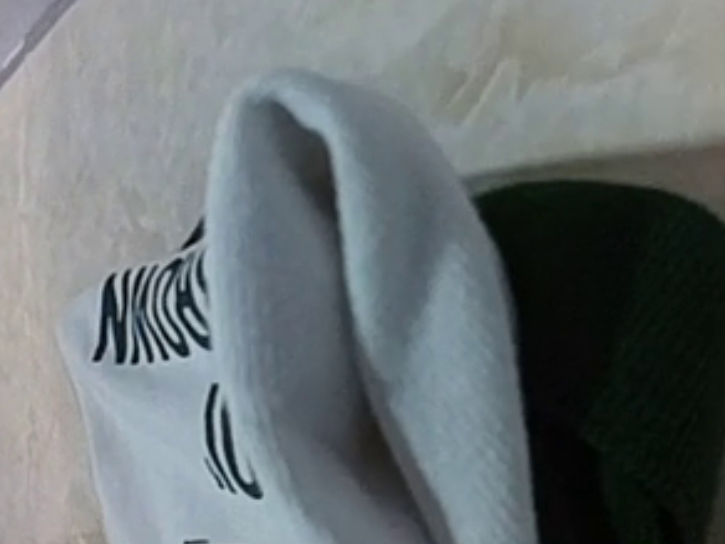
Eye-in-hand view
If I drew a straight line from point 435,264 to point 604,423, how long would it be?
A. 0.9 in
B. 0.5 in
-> A. 0.9 in
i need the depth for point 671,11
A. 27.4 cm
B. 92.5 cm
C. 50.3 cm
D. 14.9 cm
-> D. 14.9 cm
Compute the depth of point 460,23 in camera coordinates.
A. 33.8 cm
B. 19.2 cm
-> B. 19.2 cm
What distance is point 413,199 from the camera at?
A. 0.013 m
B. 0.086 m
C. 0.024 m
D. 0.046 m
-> B. 0.086 m
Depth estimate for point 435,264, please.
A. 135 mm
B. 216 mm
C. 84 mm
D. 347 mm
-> C. 84 mm
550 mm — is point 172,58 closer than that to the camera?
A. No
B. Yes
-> B. Yes
